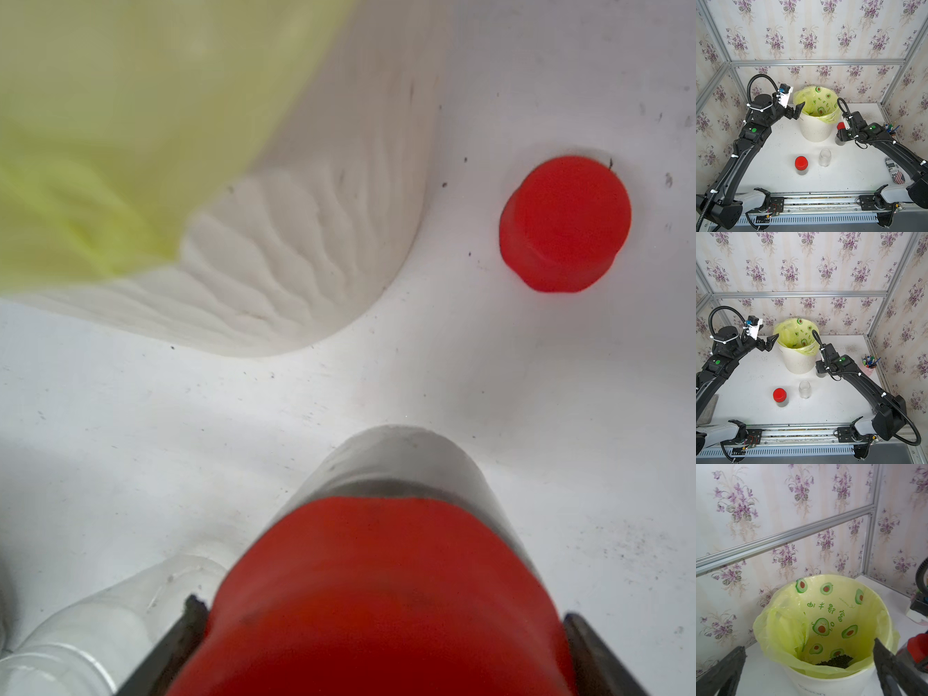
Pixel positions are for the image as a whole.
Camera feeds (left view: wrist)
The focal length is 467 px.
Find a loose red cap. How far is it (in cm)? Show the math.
Pixel: (565, 223)
Opposite edges: (513, 192), (616, 255)
Size in the image = √((616 − 513)² + (255 − 192)²) = 121 px
Actual size ≈ 6.6 cm
Depth = focal length × actual size ÷ size in the image = 467 × 6.6 ÷ 121 = 25.5 cm
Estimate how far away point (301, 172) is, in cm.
9.8
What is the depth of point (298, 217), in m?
0.130
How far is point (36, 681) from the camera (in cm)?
16.6
